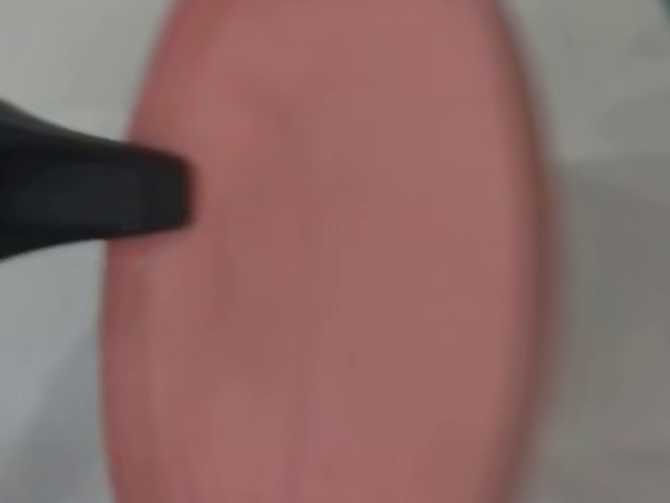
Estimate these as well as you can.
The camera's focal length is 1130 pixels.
1. Which is at less depth: the spot at pixel (x=47, y=101) or the spot at pixel (x=657, y=237)?
the spot at pixel (x=657, y=237)
2. Which object has the greater depth, the spot at pixel (x=58, y=41) or the spot at pixel (x=648, y=455)?
the spot at pixel (x=58, y=41)
3. quick check: the spot at pixel (x=160, y=179) or the spot at pixel (x=69, y=418) closer to cam?
the spot at pixel (x=160, y=179)
4. Report the point-to-point distance between the spot at pixel (x=69, y=418) and the spot at pixel (x=648, y=455).
12.8 in
5. Has the spot at pixel (x=194, y=189) got more than 11 in of space between it and the camera?
yes
6. If you measured straight from the spot at pixel (x=194, y=189) to the spot at pixel (x=657, y=237) with a ruler, what would you get?
6.7 in
